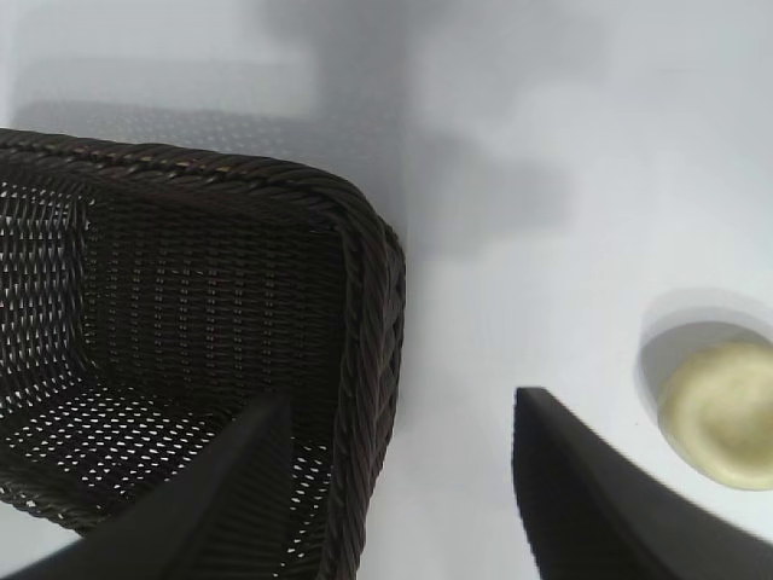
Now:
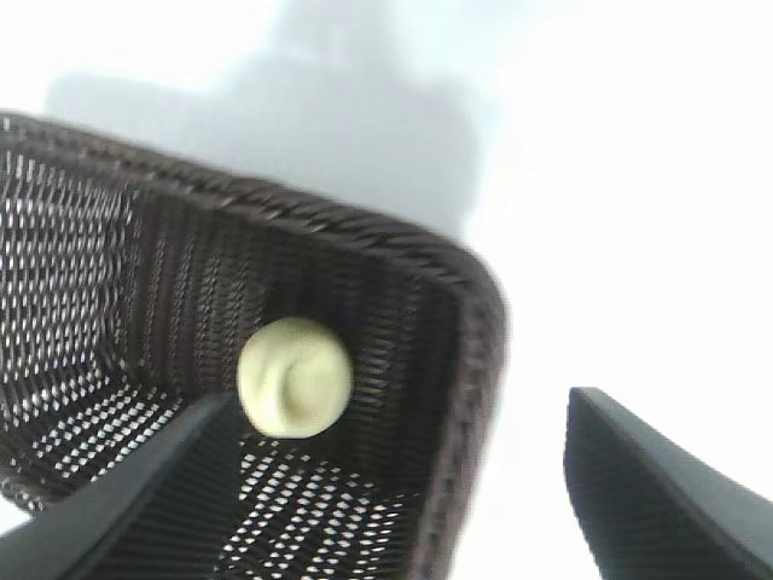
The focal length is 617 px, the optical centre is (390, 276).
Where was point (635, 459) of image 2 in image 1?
on the gripper
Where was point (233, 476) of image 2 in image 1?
on the gripper
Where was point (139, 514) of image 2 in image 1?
on the gripper
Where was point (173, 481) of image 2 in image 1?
on the gripper
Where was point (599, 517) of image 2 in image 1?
on the gripper
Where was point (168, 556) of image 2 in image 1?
on the gripper
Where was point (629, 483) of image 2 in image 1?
on the gripper
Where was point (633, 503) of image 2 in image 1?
on the gripper
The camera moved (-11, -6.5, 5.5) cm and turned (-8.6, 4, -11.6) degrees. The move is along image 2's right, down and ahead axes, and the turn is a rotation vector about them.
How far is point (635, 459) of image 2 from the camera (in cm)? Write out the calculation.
In image 1: it moves with the camera, so can't triangulate
Depth ≈ 9.2 cm
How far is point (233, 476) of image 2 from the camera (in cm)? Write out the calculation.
In image 1: it moves with the camera, so can't triangulate
Depth ≈ 11.7 cm
